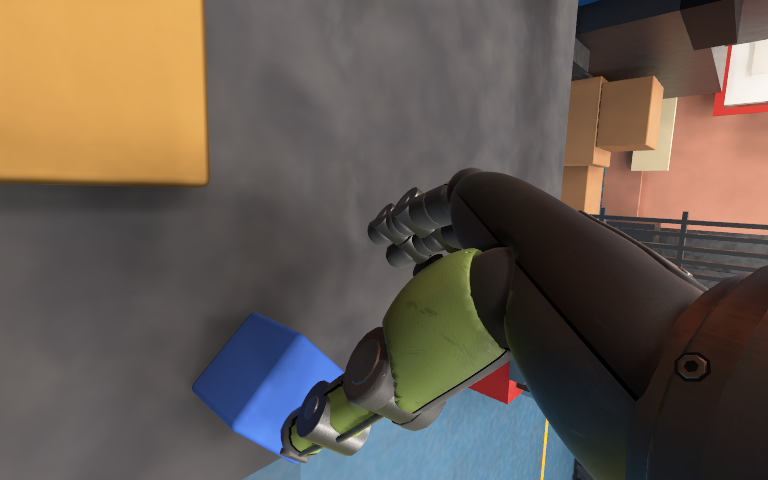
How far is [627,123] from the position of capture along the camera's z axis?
7.725 feet

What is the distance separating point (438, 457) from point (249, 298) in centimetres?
226.7

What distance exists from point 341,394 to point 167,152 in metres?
0.108

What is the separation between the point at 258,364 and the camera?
16.2 cm

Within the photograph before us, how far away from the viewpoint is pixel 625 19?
1.742 meters

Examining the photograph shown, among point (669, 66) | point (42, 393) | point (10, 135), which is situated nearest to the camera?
point (10, 135)

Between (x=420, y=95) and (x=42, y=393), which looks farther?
(x=420, y=95)

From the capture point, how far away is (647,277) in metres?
0.067

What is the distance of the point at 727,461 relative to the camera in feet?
0.132

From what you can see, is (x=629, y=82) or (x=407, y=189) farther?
(x=629, y=82)

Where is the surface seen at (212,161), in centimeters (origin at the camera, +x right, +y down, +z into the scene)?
(-7.6, -3.5, 17.1)

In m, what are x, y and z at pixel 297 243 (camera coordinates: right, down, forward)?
(-0.047, 0.002, 0.208)

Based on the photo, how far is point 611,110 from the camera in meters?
2.408

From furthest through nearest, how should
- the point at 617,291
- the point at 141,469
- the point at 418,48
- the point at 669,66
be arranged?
1. the point at 669,66
2. the point at 418,48
3. the point at 141,469
4. the point at 617,291

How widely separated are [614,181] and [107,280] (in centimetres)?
421.8

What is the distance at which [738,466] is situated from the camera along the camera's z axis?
0.129 ft

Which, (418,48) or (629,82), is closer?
(418,48)

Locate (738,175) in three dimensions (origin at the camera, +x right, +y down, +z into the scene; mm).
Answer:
(2857, -520, 3094)

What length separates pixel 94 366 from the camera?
0.147m

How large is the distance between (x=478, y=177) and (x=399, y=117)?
147mm

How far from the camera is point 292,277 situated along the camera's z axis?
20.8cm

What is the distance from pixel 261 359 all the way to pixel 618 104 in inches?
111.14

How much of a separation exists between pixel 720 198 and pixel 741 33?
4.412 feet
